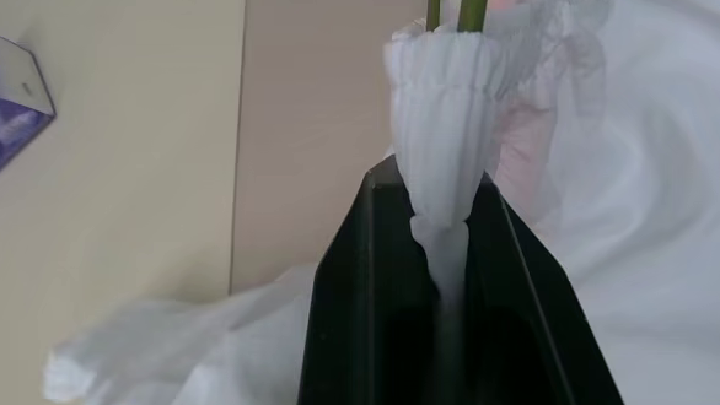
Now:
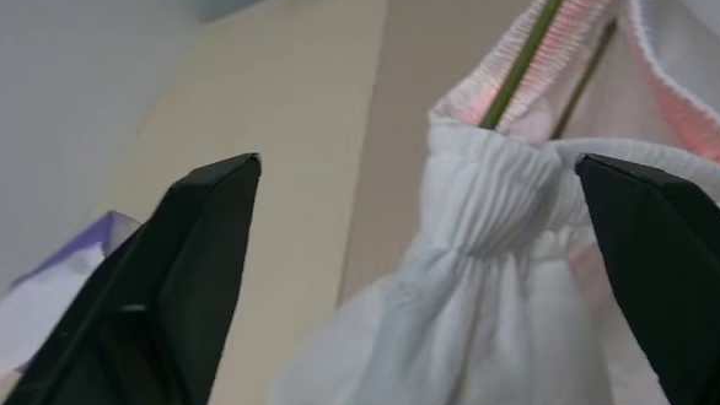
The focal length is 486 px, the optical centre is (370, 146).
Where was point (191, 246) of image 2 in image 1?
on the gripper
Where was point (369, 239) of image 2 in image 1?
[253, 22]
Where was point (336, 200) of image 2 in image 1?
out of view
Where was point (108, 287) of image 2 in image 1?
on the gripper
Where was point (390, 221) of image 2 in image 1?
[273, 0]
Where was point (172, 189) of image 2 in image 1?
on the gripper
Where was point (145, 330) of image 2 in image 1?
on the gripper
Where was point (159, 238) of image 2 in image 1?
on the gripper
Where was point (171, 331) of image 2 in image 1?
on the gripper
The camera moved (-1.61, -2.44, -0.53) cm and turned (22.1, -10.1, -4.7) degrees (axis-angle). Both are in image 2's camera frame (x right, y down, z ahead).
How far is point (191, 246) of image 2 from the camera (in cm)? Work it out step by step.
In image 1: it moves with the camera, so can't triangulate
Depth ≈ 6.8 cm
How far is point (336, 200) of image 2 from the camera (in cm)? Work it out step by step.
In image 1: out of view, so can't triangulate
Depth ≈ 39.1 cm
